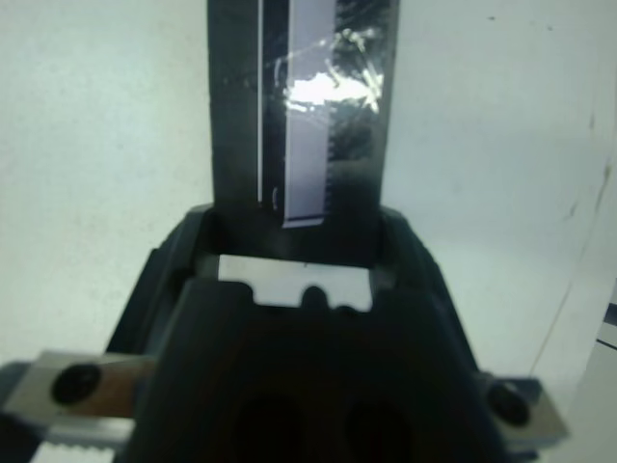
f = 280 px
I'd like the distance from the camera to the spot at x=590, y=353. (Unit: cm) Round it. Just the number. 19
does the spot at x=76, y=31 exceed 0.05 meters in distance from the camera Yes.
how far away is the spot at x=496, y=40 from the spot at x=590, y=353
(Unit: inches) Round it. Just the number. 9
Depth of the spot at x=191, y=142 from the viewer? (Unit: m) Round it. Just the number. 0.11
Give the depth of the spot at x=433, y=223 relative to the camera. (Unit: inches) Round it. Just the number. 6
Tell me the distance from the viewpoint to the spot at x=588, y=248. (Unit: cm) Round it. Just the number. 17
